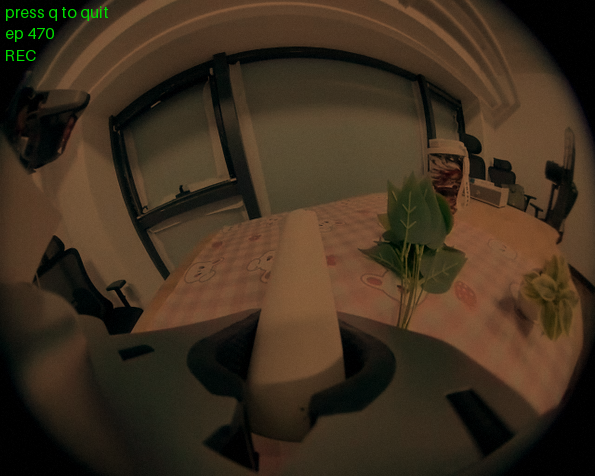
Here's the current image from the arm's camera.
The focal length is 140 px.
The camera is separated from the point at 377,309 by 14.0 centimeters.
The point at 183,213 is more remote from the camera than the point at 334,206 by 29.0 centimeters.
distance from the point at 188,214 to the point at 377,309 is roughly 110.6 centimeters
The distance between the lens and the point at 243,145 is 68.0 centimeters.
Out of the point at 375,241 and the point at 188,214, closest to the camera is the point at 375,241.
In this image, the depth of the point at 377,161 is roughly 93.5 centimeters.
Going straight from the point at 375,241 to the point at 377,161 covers 103.4 centimeters.
